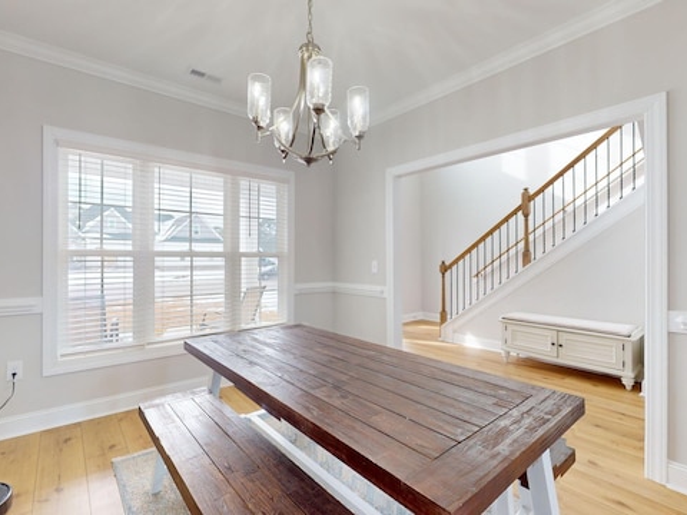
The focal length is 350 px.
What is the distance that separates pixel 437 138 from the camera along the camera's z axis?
10.0 feet

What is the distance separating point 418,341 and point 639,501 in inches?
134

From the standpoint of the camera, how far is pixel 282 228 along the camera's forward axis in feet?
11.8

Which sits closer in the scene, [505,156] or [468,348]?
[468,348]

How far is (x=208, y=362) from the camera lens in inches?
68.3

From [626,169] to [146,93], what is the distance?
17.0 feet

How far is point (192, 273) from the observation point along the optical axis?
3011 millimetres

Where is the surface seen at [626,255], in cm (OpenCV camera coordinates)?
(294, -2, 398)

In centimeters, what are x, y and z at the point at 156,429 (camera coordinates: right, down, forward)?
(-83, 76, 150)

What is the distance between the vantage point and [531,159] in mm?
5778

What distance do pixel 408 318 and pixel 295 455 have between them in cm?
533

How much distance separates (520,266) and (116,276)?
5.01 meters

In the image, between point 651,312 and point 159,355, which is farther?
point 159,355

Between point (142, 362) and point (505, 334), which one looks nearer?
point (142, 362)

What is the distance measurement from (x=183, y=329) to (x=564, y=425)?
2761mm

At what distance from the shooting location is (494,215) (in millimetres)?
6163

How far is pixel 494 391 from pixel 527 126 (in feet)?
6.35

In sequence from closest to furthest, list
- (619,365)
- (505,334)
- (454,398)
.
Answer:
(454,398) → (619,365) → (505,334)

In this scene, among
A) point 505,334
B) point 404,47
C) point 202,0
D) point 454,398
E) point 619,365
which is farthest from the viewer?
point 505,334

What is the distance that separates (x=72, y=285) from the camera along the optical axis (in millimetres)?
2427

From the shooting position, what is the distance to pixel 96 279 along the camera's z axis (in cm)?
253

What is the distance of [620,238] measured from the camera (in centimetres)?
404

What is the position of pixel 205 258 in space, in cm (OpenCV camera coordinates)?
(-126, 1, 309)
